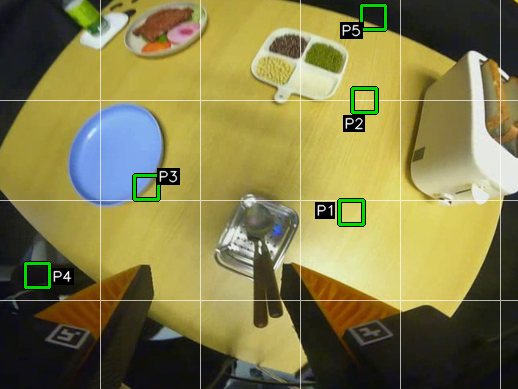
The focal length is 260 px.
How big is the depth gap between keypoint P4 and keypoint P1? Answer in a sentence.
Keypoint P4 is farther by 12.5 in.

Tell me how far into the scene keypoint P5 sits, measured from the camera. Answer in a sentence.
Keypoint P5 sits about 17.5 in away.

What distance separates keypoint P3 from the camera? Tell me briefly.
Approximately 15.7 in.

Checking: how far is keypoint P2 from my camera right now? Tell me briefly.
Maybe 16.6 in.

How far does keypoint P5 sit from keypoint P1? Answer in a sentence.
It's about 20.4 in.

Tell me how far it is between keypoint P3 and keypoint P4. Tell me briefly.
Somewhere around 32.5 in.

